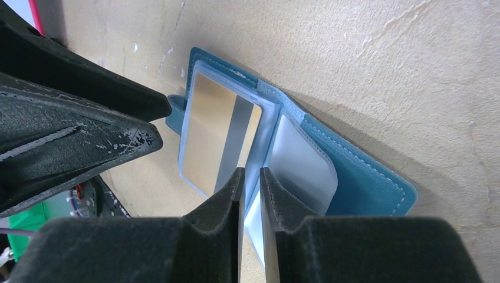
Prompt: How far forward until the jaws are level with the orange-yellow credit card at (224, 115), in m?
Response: 0.030

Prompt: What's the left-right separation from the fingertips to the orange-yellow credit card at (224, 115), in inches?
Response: left 0.6

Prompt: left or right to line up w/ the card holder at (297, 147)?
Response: right

